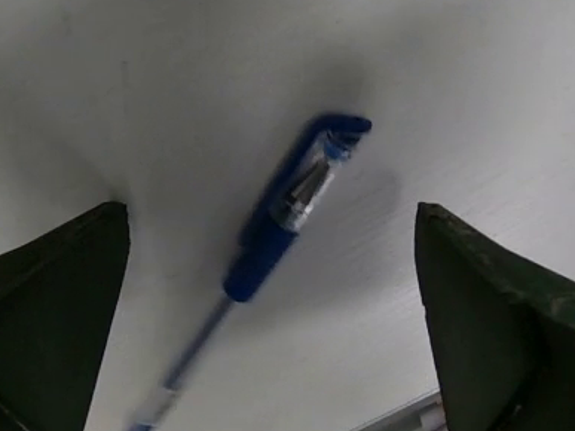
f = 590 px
**Is the blue pen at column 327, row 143 within a radius of 0.012 m around the gripper fingertips?
A: Yes
B: No**
B

